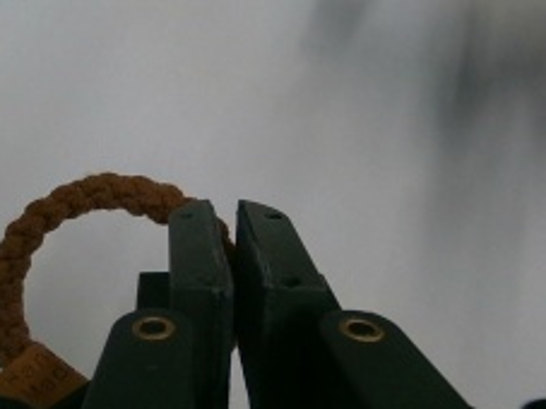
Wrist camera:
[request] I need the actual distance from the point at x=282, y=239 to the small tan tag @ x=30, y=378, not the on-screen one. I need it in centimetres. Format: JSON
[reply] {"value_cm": 4.7}
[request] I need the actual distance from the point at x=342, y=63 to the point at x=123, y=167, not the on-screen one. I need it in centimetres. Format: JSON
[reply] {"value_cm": 11.8}
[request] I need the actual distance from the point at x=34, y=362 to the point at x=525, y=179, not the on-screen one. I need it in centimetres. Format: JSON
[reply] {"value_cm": 23.0}
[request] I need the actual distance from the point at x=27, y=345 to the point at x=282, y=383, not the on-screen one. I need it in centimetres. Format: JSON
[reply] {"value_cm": 4.5}
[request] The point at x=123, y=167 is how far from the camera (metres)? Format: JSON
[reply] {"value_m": 0.198}
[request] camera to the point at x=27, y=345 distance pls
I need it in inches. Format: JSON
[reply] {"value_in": 3.4}
